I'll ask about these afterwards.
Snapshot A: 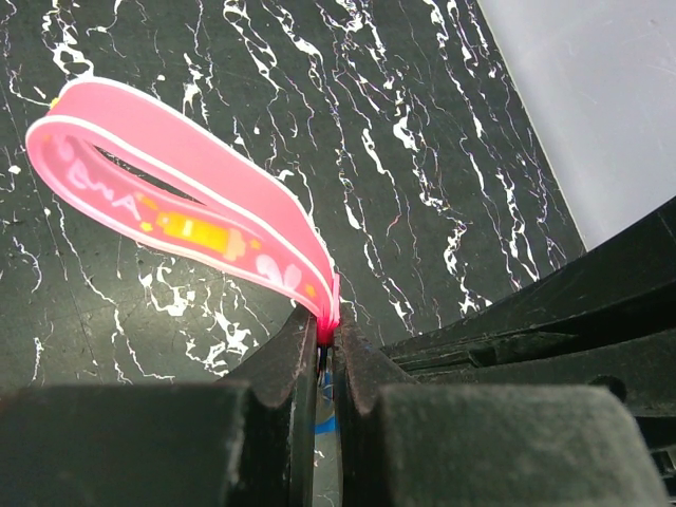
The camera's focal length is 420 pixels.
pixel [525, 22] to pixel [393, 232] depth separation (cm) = 17.1
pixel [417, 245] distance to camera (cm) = 43.8
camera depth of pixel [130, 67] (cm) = 34.4
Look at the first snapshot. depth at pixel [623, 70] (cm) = 52.0
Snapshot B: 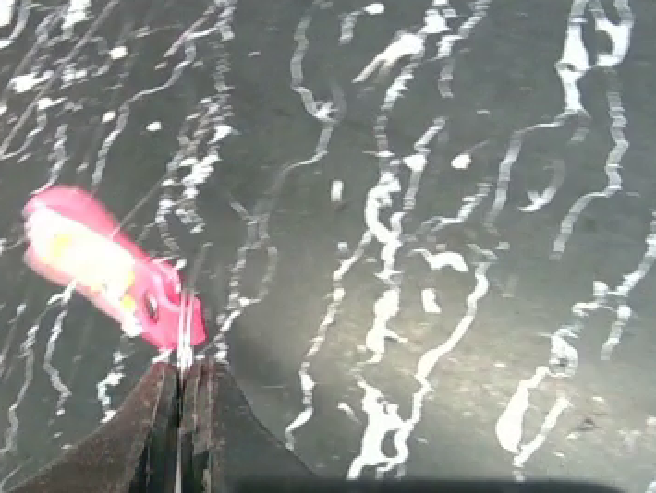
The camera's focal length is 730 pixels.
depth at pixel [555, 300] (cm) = 34.0
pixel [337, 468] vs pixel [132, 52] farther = pixel [132, 52]
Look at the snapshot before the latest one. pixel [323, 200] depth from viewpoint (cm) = 39.9
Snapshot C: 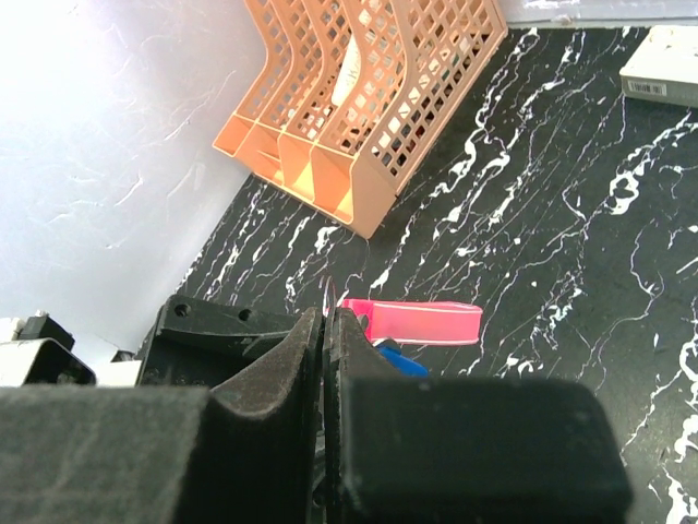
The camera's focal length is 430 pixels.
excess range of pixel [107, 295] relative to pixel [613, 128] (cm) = 31.5
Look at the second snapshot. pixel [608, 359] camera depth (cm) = 33.3
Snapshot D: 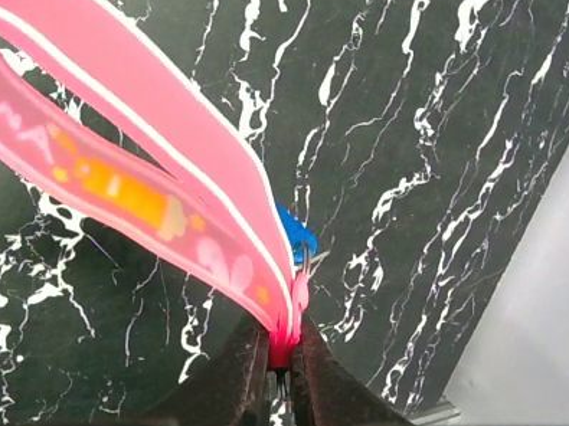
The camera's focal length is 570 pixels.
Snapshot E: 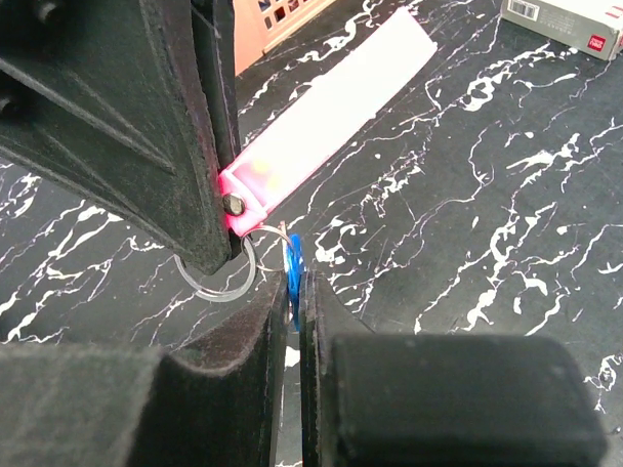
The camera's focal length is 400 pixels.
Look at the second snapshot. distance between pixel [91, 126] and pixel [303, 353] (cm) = 16.7
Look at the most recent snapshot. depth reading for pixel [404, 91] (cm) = 38.4
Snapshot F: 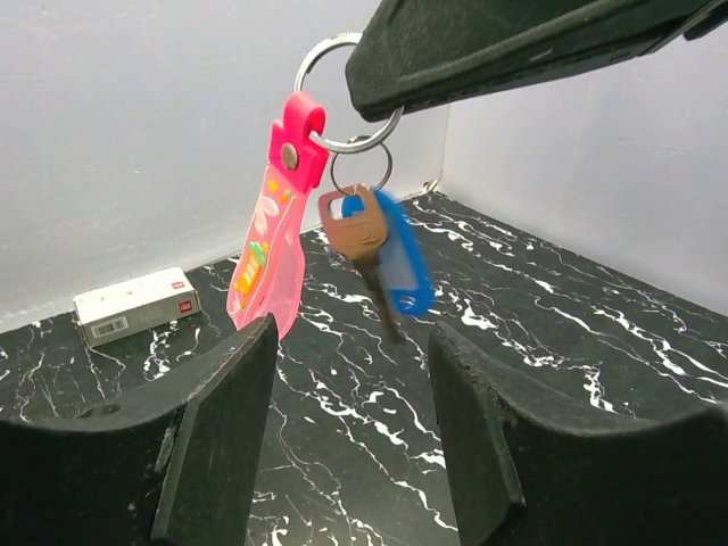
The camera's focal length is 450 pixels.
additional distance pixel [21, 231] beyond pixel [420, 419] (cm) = 9.0
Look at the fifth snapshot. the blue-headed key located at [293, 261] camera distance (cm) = 13.9
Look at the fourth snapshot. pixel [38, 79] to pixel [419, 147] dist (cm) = 28.7
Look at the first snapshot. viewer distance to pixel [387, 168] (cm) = 44.4
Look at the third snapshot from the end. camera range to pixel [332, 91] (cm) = 37.2
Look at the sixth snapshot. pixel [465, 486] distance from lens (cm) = 9.6
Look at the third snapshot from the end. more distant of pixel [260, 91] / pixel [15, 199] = pixel [260, 91]
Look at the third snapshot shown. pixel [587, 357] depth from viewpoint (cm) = 34.4
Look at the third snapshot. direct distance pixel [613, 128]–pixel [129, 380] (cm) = 45.2
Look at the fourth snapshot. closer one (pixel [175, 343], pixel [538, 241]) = pixel [175, 343]
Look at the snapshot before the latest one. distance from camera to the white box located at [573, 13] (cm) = 34.2
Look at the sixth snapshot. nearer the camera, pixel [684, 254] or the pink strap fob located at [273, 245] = pink strap fob located at [273, 245]
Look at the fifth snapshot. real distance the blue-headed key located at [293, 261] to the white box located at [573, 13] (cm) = 36.9
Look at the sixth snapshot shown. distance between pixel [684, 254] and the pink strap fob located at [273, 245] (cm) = 61.1
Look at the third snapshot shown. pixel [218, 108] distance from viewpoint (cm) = 71.2
